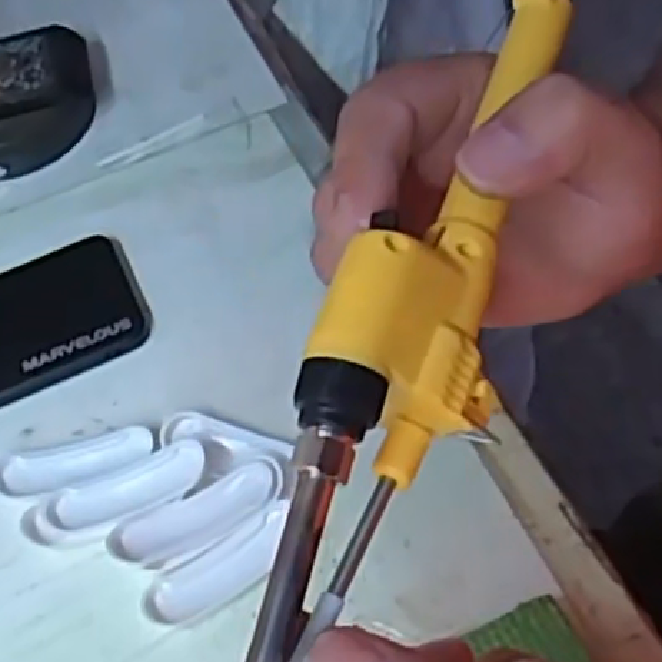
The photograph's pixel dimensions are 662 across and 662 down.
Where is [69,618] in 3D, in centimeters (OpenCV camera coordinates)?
(-10.6, 11.7, 39.2)

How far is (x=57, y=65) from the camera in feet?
1.786

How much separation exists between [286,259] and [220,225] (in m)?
0.045

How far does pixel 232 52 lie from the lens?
0.589 meters

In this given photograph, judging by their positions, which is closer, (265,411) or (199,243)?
(265,411)

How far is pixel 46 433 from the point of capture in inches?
17.48

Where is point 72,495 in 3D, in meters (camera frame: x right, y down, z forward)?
(-0.111, 0.070, 0.411)

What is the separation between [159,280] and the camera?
0.487m

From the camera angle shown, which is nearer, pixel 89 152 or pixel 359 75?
pixel 89 152

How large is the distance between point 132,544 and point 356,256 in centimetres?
22.4

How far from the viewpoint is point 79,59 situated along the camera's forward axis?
0.562 m

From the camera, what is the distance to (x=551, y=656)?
35.1 centimetres

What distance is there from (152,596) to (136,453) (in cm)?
6.7

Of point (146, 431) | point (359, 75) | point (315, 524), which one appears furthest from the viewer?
point (359, 75)

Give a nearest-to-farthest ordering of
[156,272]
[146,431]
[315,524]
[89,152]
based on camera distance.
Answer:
[315,524] → [146,431] → [156,272] → [89,152]

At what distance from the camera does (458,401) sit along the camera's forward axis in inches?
8.59

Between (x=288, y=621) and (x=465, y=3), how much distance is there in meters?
0.821

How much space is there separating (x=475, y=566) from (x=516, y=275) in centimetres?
13.4

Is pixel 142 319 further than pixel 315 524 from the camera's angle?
Yes

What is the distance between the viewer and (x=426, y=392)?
214 mm

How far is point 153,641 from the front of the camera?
381 millimetres

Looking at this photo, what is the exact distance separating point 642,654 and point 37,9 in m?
0.506

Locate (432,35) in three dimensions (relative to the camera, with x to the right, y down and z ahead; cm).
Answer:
(8.1, -23.6, 76.9)
